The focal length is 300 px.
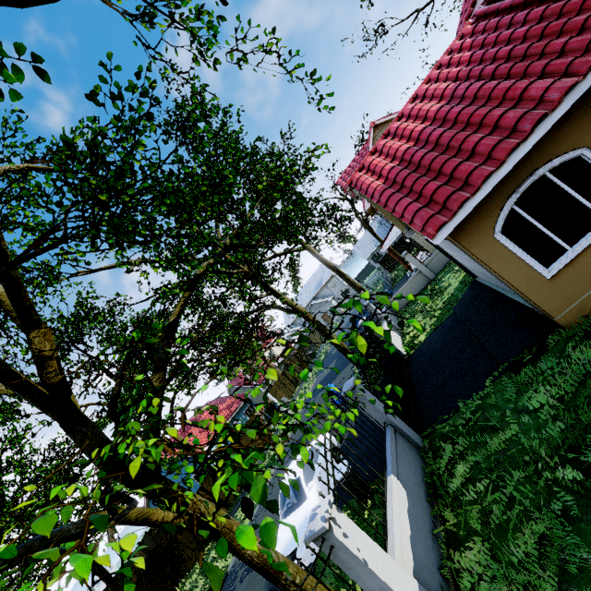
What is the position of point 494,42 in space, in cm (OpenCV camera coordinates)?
(444, -564, 660)

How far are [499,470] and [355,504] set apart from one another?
4.50 meters

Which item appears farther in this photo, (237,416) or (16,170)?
(237,416)

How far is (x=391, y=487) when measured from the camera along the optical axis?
5.45m

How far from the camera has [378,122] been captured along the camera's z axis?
19969mm

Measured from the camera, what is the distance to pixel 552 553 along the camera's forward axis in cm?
356

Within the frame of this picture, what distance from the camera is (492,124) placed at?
5.70 meters

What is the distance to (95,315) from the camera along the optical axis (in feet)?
49.0

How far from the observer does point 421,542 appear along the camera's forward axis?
4.83 metres

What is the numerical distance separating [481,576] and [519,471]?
171 cm

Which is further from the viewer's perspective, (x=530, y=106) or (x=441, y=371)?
(x=441, y=371)

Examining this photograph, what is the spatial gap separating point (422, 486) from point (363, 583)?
2.84 m

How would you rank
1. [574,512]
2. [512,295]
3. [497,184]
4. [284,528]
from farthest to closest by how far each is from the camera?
[284,528] > [512,295] > [497,184] > [574,512]

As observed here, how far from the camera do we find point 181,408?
2561mm

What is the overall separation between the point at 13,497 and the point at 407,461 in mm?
15975

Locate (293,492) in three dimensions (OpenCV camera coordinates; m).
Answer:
(-0.08, 6.93, 10.39)

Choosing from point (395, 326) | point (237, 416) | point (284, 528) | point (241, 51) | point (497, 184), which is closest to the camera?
point (241, 51)

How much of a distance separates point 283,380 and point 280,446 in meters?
32.5

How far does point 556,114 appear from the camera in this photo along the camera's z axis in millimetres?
4938

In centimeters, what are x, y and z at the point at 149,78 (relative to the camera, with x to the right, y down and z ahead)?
(-212, -314, 429)

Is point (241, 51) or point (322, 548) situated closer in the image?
point (322, 548)

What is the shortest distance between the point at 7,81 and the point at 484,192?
648 centimetres

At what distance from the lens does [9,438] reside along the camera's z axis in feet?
33.9
